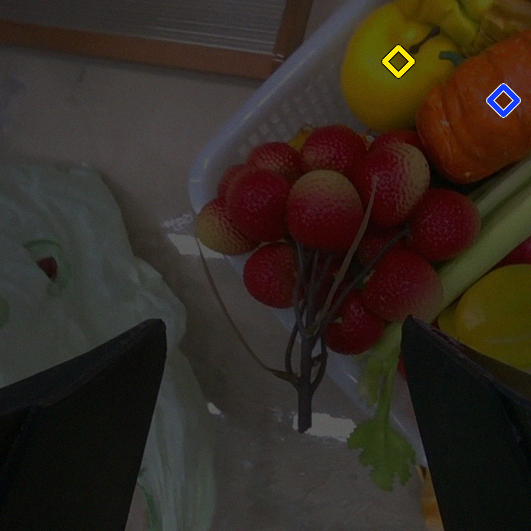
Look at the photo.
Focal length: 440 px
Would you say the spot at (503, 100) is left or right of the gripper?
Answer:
Right
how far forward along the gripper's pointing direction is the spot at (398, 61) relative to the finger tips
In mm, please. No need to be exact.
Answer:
About 180 mm
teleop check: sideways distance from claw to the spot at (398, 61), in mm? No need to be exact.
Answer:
Right 69 mm
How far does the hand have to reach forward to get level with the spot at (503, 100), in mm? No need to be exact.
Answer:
About 96 mm
